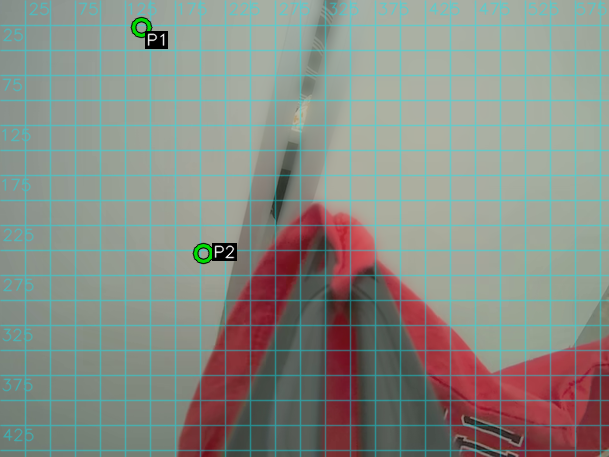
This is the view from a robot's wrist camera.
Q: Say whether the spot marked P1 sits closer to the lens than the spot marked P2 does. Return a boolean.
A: True
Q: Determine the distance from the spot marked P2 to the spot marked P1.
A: Approximately 9.8 inches.
